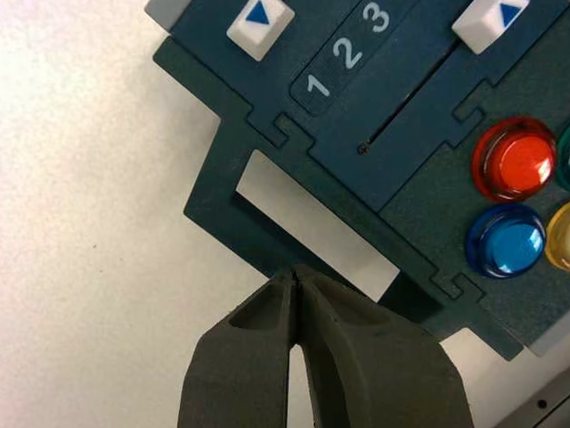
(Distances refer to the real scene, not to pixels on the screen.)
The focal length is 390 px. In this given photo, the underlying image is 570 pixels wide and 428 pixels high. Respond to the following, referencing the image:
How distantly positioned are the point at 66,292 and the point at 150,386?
89 millimetres

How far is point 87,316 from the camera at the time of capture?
250mm

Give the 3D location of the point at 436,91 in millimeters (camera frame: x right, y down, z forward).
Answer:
(56, -45, 145)

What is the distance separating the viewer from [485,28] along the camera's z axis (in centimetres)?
12.8

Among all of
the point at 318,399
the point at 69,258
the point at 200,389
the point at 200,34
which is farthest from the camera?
the point at 69,258

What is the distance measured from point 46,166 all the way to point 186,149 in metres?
0.083

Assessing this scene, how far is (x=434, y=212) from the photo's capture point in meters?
0.159

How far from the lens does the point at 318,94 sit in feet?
0.461

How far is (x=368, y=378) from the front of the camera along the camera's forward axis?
7.1 cm

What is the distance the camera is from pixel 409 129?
14.8cm

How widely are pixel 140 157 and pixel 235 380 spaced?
0.184 meters

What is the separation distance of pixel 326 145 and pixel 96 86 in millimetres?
145

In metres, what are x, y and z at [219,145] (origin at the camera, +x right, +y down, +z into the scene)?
(-0.024, -0.025, 0.143)

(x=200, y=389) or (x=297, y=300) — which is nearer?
(x=200, y=389)

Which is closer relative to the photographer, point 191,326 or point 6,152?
point 6,152

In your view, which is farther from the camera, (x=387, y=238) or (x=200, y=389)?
(x=387, y=238)

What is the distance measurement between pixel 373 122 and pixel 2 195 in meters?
0.218

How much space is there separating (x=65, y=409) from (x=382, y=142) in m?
0.284

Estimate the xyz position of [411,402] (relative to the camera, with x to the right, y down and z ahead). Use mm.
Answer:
(23, 34, 70)

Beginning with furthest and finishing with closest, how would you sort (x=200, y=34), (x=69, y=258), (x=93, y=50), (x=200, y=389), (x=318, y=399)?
(x=69, y=258), (x=93, y=50), (x=200, y=34), (x=318, y=399), (x=200, y=389)

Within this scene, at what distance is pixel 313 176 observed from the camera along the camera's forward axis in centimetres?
14.9

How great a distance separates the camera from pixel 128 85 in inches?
8.41

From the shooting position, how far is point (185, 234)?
0.242m
